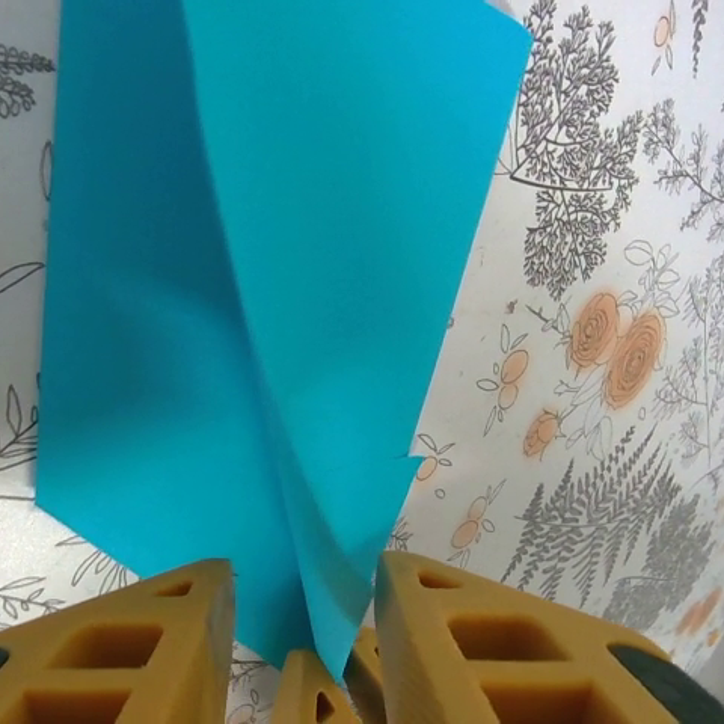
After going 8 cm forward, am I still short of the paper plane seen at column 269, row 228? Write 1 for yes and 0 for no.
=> 0
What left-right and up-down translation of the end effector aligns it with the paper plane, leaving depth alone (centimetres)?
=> 0.7 cm left, 4.7 cm up
